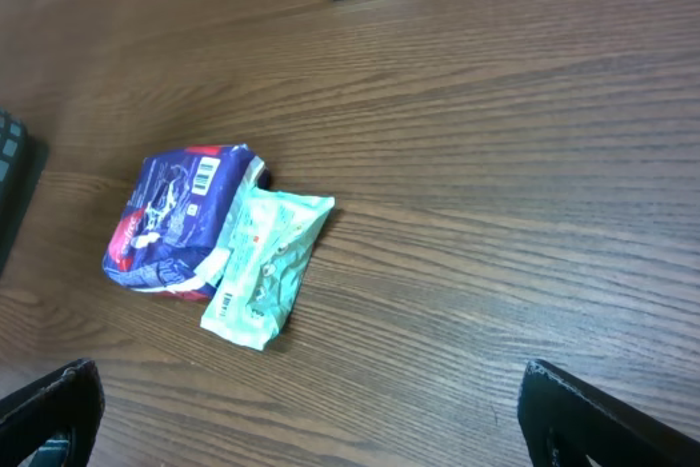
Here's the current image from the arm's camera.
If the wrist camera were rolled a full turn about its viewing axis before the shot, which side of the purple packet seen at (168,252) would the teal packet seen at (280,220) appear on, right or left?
Right
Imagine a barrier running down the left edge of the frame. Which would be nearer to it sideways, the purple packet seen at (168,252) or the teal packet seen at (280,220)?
The purple packet
